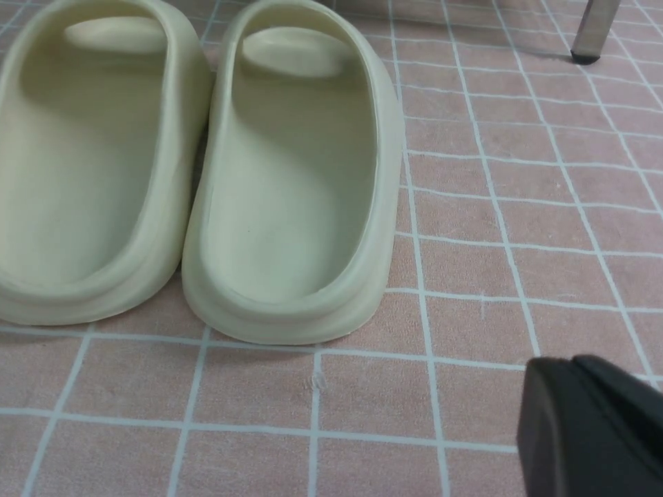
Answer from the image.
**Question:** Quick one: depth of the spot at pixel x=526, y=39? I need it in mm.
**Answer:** about 536 mm

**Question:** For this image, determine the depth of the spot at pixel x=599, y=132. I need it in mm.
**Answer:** about 433 mm

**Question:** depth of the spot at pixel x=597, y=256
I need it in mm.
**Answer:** about 339 mm

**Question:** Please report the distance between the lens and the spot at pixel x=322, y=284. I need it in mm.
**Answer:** about 278 mm

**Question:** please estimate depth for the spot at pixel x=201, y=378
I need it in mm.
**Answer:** about 260 mm

